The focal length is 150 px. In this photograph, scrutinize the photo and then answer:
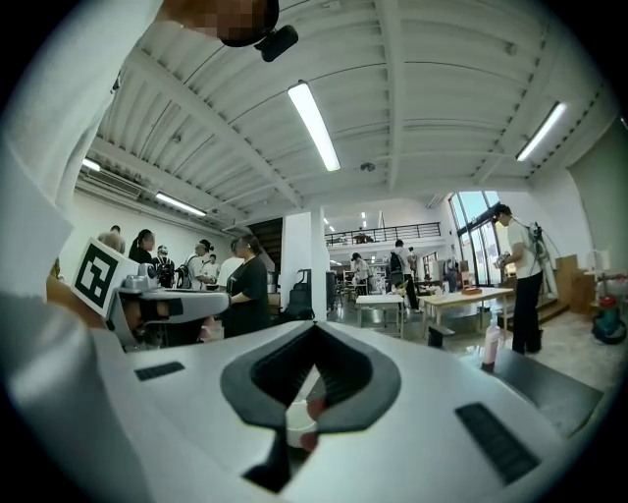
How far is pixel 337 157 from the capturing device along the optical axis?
5.238 ft

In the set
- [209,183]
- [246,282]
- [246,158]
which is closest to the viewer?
[246,282]

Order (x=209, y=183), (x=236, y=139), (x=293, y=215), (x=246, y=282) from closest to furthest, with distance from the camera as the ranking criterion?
(x=246, y=282)
(x=236, y=139)
(x=209, y=183)
(x=293, y=215)

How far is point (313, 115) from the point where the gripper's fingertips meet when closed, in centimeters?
160.7

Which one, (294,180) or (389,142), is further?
(294,180)

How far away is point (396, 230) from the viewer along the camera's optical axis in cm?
402.7

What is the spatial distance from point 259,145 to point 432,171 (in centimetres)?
285.3

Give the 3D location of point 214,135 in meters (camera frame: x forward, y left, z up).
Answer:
(1.372, 1.297, 1.491)

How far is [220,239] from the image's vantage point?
13.818ft

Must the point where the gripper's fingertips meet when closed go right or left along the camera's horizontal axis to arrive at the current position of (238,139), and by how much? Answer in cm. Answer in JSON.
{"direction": "left", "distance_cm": 95.7}

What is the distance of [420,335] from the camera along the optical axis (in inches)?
74.98

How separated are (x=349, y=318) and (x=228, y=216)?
3925 mm

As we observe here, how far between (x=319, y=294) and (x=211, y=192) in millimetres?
2975

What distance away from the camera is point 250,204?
125.96 inches

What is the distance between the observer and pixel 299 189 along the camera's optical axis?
8.960 ft

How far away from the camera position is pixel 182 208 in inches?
113.92

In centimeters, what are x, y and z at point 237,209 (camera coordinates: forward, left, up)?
(335.9, 193.7, 103.5)

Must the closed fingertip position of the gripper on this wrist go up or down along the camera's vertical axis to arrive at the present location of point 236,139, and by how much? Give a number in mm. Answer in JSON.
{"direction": "up", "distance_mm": 1443}

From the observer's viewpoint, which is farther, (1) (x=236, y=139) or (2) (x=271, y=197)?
(2) (x=271, y=197)

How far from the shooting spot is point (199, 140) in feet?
4.56

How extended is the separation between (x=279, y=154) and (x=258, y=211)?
1800mm

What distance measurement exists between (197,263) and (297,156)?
7.406ft

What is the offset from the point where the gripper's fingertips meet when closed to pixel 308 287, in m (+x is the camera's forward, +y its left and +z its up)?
(2.694, 0.125, -0.652)

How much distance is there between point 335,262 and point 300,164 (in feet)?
10.37

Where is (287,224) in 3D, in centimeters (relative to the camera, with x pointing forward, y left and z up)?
(334.0, 63.5, 61.7)

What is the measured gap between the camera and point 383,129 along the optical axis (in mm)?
1413

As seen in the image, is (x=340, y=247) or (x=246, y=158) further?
(x=340, y=247)
